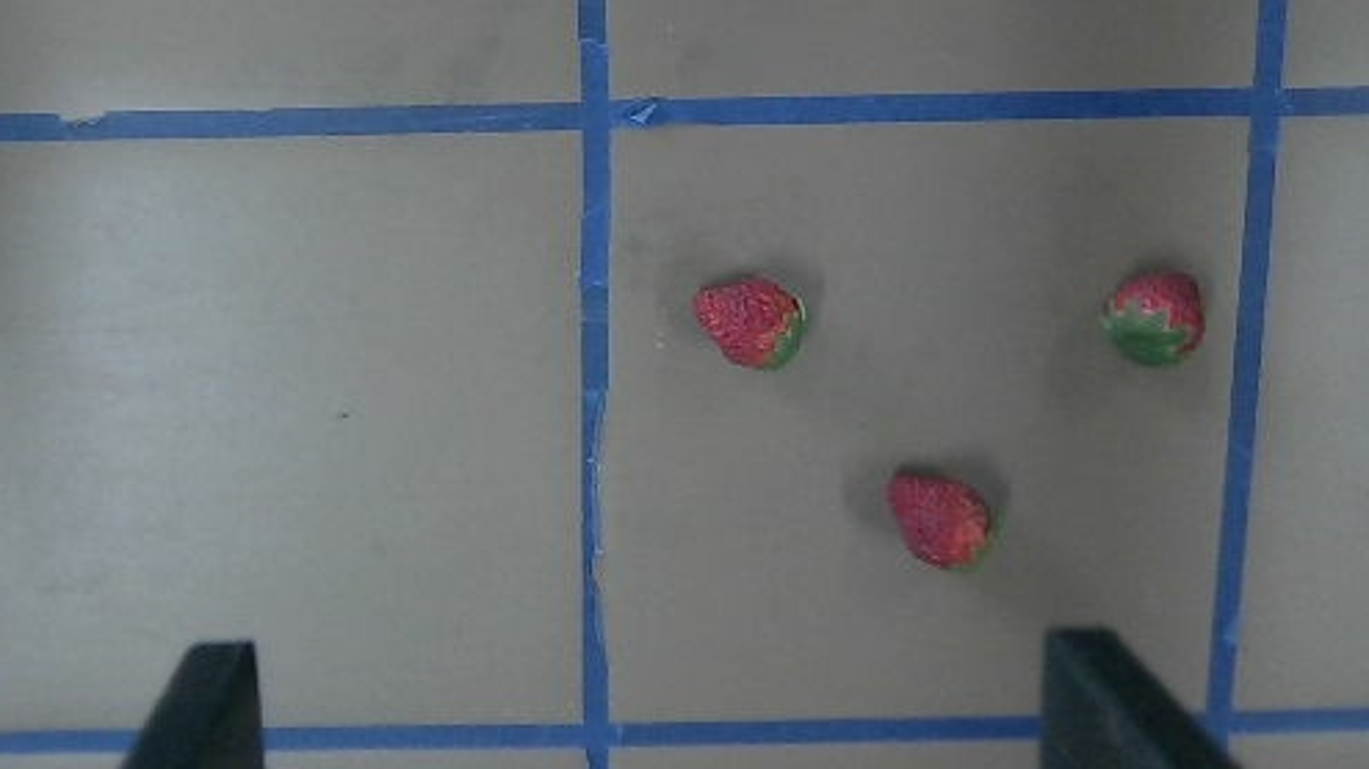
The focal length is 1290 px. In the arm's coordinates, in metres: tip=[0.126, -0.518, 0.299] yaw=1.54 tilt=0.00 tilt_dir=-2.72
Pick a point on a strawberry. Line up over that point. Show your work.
Strawberry: at (753, 319)
Where the gripper would land: (589, 275)
Offset right in the image ≈ 0.054 m
Offset up in the image ≈ -0.012 m
Image right, in the arm's axes = (cos(yaw), sin(yaw)) = (cos(1.54), sin(1.54)) = (0.031, 1.000)
Image up, in the arm's axes = (-sin(yaw), cos(yaw)) = (-1.000, 0.031)
Move = offset right × image right + offset up × image up = 0.054 × (0.031, 1.000) + (-0.012) × (-1.000, 0.031) = (0.014, 0.054) m
New position = tip + move = (0.126, -0.518) + (0.014, 0.054) = (0.140, -0.464) m
Distance to move = √(0.014² + 0.054²) = 0.056 m
Lined up to begin with (within 0.02 m)? 0.056 ≥ 0.02, so no
